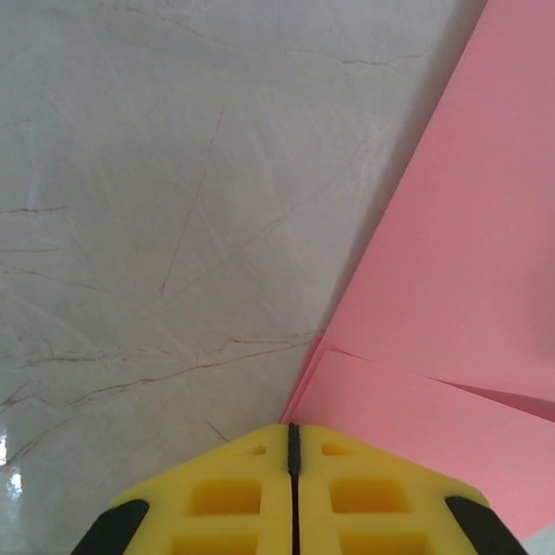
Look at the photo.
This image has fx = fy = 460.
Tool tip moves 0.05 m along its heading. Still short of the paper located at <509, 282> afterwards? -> no
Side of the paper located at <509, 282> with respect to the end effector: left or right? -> right
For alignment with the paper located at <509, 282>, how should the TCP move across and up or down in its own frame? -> 0.049 m right, 0.026 m up
